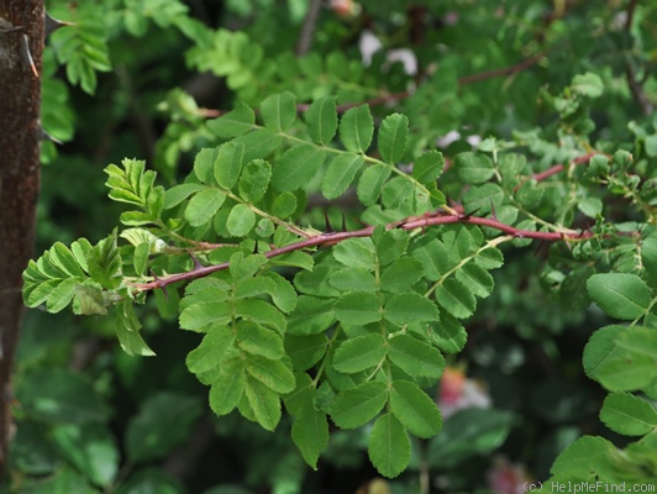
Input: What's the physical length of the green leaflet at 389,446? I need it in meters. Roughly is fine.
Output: 0.02 metres
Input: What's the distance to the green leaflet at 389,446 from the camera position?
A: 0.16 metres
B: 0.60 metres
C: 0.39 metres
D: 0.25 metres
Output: C
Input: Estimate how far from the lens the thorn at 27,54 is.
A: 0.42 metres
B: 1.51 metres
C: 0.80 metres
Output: A
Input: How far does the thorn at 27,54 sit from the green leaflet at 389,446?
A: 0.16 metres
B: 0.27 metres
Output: A
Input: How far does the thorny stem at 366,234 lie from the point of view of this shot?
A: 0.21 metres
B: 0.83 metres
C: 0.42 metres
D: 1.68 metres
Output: C
